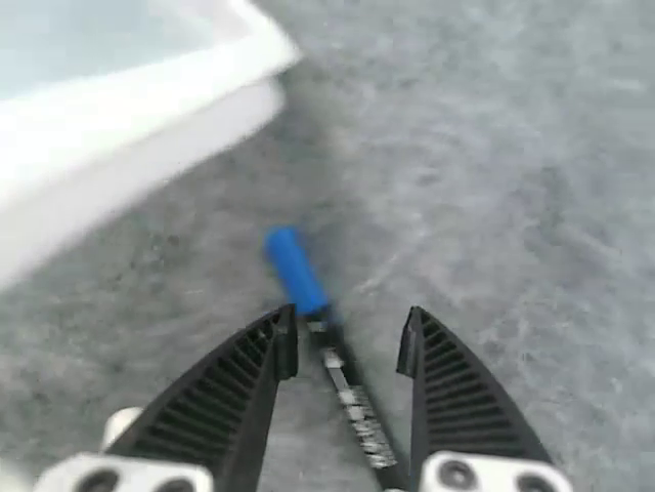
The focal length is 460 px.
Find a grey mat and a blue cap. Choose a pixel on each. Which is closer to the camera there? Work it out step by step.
Grey mat: pixel (513, 154), depth ~ 16.1 cm
Blue cap: pixel (294, 270), depth ~ 13.6 cm
Comparison: 13.6 < 16.1
Closer to the camera: blue cap
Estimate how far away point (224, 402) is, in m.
0.09
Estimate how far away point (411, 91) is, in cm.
16.1
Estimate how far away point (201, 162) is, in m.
0.14
